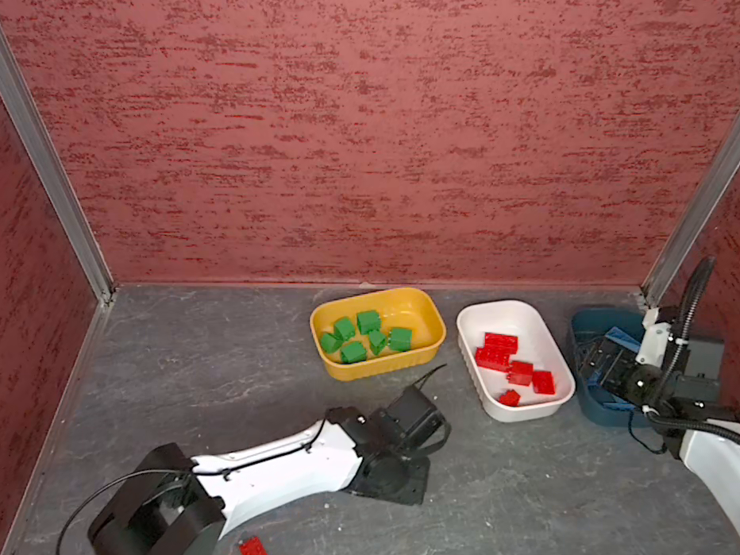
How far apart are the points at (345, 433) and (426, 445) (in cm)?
41.7
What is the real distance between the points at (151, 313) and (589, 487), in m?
0.903
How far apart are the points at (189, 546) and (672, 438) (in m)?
0.536
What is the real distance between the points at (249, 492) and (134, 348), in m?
0.729
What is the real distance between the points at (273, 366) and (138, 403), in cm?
25.6
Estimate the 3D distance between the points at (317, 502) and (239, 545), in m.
0.139
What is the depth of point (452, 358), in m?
1.120
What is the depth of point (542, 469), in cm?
97.7
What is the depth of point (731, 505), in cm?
54.2
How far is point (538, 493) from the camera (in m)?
0.947
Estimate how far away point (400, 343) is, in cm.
113.7
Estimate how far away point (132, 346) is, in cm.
114.1
